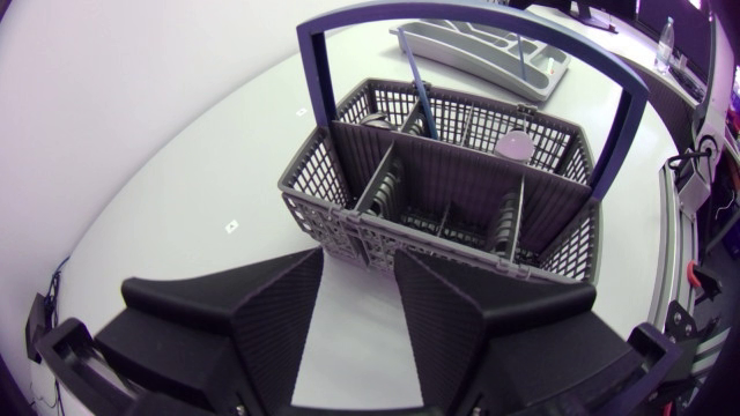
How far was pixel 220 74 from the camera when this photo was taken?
531 mm

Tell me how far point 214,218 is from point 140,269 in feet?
0.555

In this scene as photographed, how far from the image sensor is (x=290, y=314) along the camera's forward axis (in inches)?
2.82

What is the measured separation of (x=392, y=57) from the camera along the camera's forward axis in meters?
0.522

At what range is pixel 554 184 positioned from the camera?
0.507ft

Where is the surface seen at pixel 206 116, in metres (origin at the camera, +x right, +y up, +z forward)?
(-0.357, 0.169, 0.522)

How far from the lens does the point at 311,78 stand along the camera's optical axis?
17.9cm

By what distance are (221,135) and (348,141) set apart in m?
0.352

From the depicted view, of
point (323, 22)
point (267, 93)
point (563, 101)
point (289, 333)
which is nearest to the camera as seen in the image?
point (289, 333)

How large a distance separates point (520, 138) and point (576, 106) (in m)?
0.352

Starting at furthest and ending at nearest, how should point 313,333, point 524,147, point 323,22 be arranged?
point 313,333 > point 524,147 > point 323,22

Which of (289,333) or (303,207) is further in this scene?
(303,207)

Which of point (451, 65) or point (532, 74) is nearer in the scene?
point (532, 74)

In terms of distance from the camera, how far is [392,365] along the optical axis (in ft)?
0.623

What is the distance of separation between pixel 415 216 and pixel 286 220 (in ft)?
0.500

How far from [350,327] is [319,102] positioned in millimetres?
198

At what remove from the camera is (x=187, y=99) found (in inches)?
19.67

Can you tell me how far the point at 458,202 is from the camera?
22.0cm

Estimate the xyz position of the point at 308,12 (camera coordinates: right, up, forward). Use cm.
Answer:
(-14.3, 49.3, 60.3)

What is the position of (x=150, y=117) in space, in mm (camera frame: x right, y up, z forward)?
(-476, 163, 443)

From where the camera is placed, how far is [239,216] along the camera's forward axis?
0.320 m

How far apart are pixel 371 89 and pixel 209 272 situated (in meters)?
0.283

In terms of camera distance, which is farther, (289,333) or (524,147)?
(524,147)
